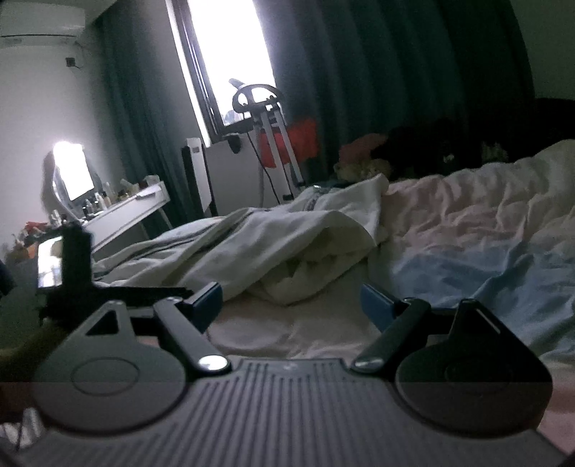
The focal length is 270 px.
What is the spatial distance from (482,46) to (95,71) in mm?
2935

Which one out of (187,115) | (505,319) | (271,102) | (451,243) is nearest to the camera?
(505,319)

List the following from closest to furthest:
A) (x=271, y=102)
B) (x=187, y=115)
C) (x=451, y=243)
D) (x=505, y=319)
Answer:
(x=505, y=319), (x=451, y=243), (x=271, y=102), (x=187, y=115)

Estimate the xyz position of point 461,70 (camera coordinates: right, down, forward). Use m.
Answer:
(1.048, -0.963, 1.202)

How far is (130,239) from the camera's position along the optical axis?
1870 mm

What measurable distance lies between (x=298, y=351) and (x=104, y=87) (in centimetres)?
250.6

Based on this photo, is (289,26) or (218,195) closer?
(289,26)

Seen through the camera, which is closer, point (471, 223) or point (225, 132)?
point (471, 223)

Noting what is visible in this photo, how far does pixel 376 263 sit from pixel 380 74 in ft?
4.652

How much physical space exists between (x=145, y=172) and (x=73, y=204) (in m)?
0.666

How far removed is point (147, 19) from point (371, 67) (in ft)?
5.772

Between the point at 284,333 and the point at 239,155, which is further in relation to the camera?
the point at 239,155

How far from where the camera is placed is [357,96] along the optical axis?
4.733ft

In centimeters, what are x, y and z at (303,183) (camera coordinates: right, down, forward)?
(6.0, -22.8, 142.4)

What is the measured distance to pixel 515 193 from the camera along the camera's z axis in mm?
414

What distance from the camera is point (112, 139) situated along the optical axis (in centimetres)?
177.1

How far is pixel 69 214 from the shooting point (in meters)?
1.251

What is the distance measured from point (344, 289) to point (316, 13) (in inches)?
64.42

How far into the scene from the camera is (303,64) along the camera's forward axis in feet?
4.604

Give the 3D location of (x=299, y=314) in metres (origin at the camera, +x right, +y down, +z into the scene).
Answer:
(0.010, 0.117, 0.338)

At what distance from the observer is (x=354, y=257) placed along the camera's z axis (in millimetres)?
392

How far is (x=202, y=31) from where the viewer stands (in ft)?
5.118

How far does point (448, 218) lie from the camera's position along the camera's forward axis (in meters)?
0.448
